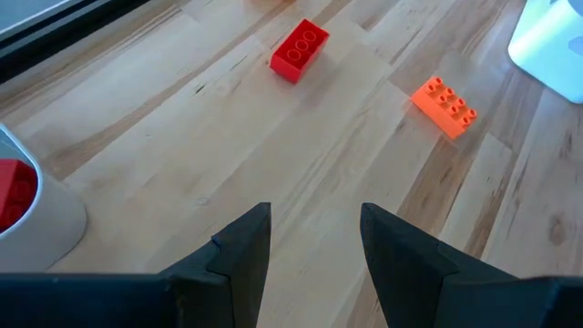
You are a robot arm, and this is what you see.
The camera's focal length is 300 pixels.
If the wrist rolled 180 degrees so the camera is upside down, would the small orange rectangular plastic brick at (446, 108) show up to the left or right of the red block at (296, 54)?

left

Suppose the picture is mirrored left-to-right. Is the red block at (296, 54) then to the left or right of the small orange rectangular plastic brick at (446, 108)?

right

